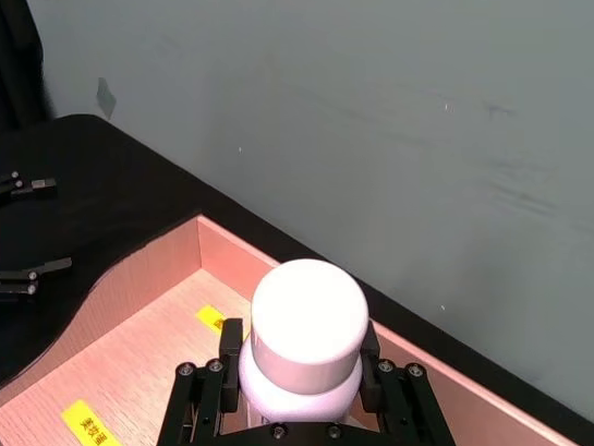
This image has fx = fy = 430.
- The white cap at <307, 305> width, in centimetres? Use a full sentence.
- To grasp the white cap at <307, 305>, the gripper must open about 3 centimeters.
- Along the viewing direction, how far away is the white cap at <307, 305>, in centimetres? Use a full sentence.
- The estimated depth of the white cap at <307, 305> from the camera is 12 centimeters.
